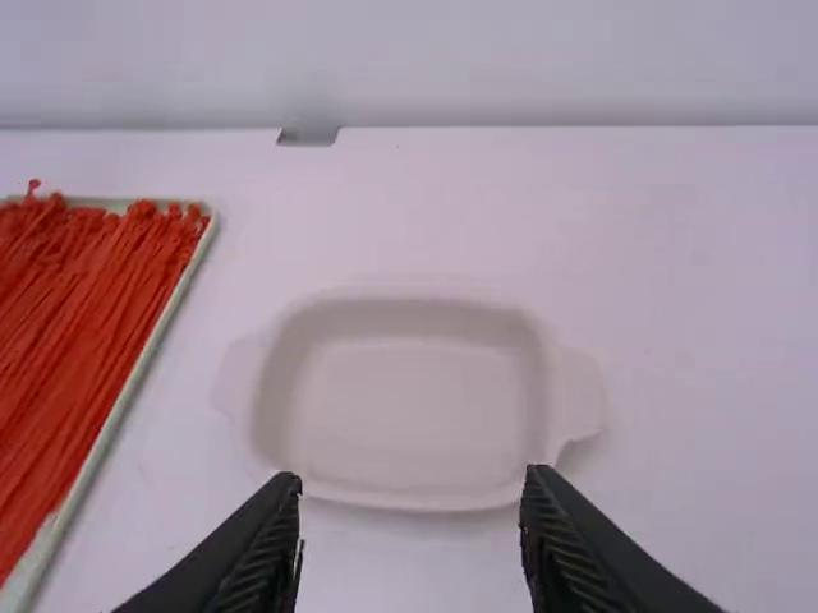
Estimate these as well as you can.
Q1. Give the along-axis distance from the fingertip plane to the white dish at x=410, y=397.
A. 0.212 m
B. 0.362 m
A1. A

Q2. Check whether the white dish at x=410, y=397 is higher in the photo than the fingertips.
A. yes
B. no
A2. A

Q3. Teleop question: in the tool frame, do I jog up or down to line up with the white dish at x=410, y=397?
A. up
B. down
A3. B

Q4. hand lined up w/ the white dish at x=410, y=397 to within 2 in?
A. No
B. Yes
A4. A

